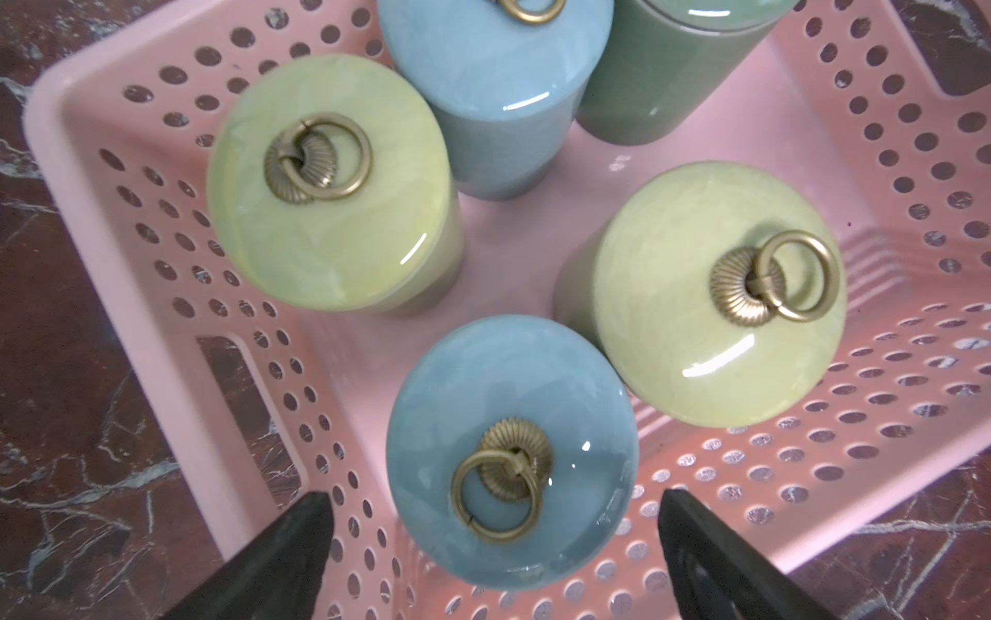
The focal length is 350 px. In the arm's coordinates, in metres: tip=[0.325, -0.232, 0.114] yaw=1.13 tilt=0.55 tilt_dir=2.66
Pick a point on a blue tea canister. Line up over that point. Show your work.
Blue tea canister: at (512, 451)
Spot straight below the gripper: (495, 502)
Error right in the image: about 0.005 m
Error up in the image: about 0.013 m
Image right, in the arm's axes = (cos(yaw), sin(yaw)) = (cos(1.13), sin(1.13)) = (0.427, 0.904)
Image up, in the arm's axes = (-sin(yaw), cos(yaw)) = (-0.904, 0.427)
Move = error right * image right + error up * image up = 0.005 * (0.427, 0.904) + 0.013 * (-0.904, 0.427) = (-0.010, 0.010) m
New position = tip + move = (0.325, -0.232) + (-0.010, 0.010) = (0.315, -0.222) m
Distance to move = sqrt((-0.010)^2 + 0.010^2) = 0.014 m
Lined up to begin with (within 0.02 m)? 0.014 < 0.02, so yes
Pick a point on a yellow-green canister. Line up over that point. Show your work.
Yellow-green canister: at (719, 295)
Spot straight below the gripper: (495, 502)
Error right in the image: about 0.065 m
Error up in the image: about 0.054 m
Image right, in the arm's axes = (cos(yaw), sin(yaw)) = (cos(1.13), sin(1.13)) = (0.427, 0.904)
Image up, in the arm's axes = (-sin(yaw), cos(yaw)) = (-0.904, 0.427)
Move = error right * image right + error up * image up = 0.065 * (0.427, 0.904) + 0.054 * (-0.904, 0.427) = (-0.021, 0.082) m
New position = tip + move = (0.325, -0.232) + (-0.021, 0.082) = (0.304, -0.150) m
Distance to move = sqrt((-0.021)^2 + 0.082^2) = 0.085 m
Lined up to begin with (within 0.02 m)? 0.085 >= 0.02, so no
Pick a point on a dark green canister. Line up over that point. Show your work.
Dark green canister: at (669, 64)
Spot straight below the gripper: (495, 502)
Error right in the image: about 0.070 m
Error up in the image: about 0.142 m
Image right, in the arm's axes = (cos(yaw), sin(yaw)) = (cos(1.13), sin(1.13)) = (0.427, 0.904)
Image up, in the arm's axes = (-sin(yaw), cos(yaw)) = (-0.904, 0.427)
Move = error right * image right + error up * image up = 0.070 * (0.427, 0.904) + 0.142 * (-0.904, 0.427) = (-0.098, 0.124) m
New position = tip + move = (0.325, -0.232) + (-0.098, 0.124) = (0.227, -0.108) m
Distance to move = sqrt((-0.098)^2 + 0.124^2) = 0.158 m
Lined up to begin with (within 0.02 m)? 0.158 >= 0.02, so no
